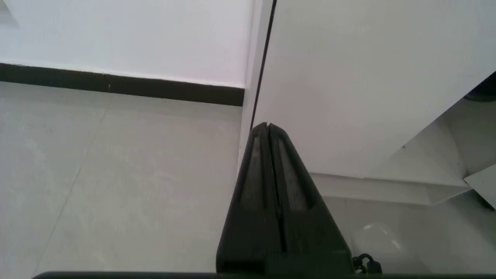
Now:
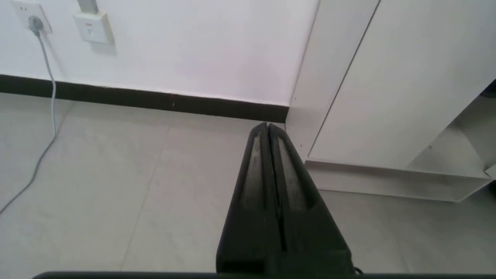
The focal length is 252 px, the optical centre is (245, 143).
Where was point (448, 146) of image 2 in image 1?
[428, 146]
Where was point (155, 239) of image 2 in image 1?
[69, 250]
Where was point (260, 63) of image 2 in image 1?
[200, 37]
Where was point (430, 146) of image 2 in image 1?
[405, 146]
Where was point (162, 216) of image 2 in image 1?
[80, 223]
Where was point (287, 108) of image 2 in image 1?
[243, 90]
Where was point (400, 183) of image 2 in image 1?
[368, 184]
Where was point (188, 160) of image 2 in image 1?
[121, 154]
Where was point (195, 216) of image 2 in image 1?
[119, 223]
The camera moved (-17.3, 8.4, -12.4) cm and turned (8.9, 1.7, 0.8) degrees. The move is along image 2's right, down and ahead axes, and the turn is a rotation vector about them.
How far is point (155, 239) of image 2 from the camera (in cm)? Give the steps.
In image 1: (69, 250)
Lens distortion: small
With the camera's turn undone = (69, 250) rotated by (-8.9, -1.7, -0.8) degrees = (44, 306)
Shift in x = 44 − 155 = -111 px
Pixels from centre = 44 − 245 = -201 px
Depth = (focal length × move right − pixels from centre × move ahead) / shift = (252 × (-17.3) − (-201) × (-12.4)) / (-111) = (-4359.6 − 2492.4) / (-111) = -6852 / (-111) = 61.7 cm
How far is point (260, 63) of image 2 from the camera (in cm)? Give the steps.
In image 1: (200, 37)
Lens distortion: small
With the camera's turn undone = (200, 37) rotated by (-8.9, -1.7, -0.8) degrees = (194, 81)
Shift in x = 194 − 260 = -66 px
Pixels from centre = 194 − 245 = -51 px
Depth = (focal length × move right − pixels from centre × move ahead) / shift = (252 × (-17.3) − (-51) × (-12.4)) / (-66) = (-4359.6 − 632.4) / (-66) = -4992 / (-66) = 75.6 cm
